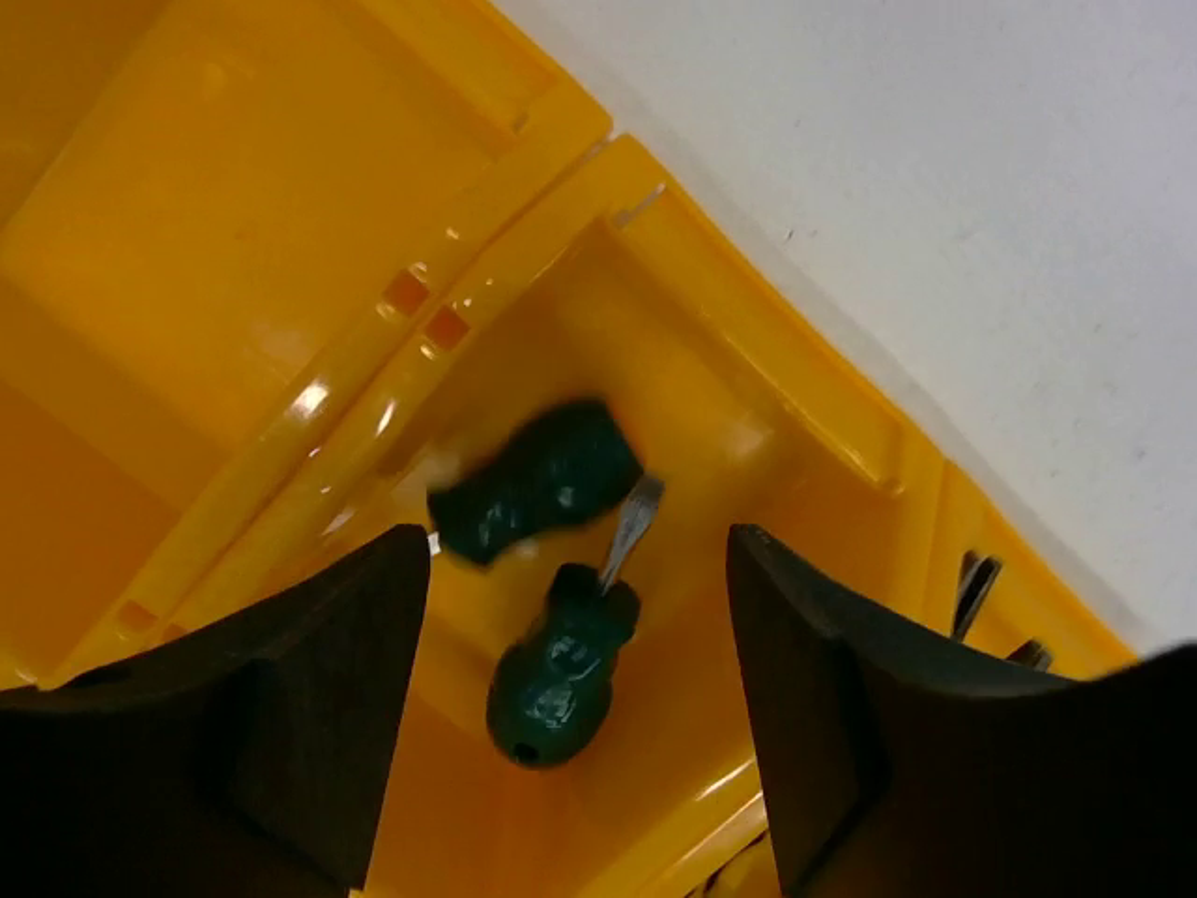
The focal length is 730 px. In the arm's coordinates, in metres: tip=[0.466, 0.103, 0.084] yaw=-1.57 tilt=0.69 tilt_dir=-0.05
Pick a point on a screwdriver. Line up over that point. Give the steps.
Screwdriver: pixel (567, 466)
Going straight down, the gripper lands at: (576, 480)
Offset right in the image ≈ -0.002 m
Offset up in the image ≈ 0.003 m
Image right, in the arm's axes = (cos(yaw), sin(yaw)) = (cos(-1.57), sin(-1.57)) = (0.001, -1.000)
Image up, in the arm's axes = (-sin(yaw), cos(yaw)) = (1.000, 0.001)
Move = offset right × image right + offset up × image up = -0.002 × (0.001, -1.000) + 0.003 × (1.000, 0.001) = (0.003, 0.002) m
Target = tip + move = (0.466, 0.103) + (0.003, 0.002) = (0.469, 0.105) m
Distance to move = √(0.003² + 0.002²) = 0.004 m
Already lined up (within 0.02 m)? 0.004 < 0.02, so yes
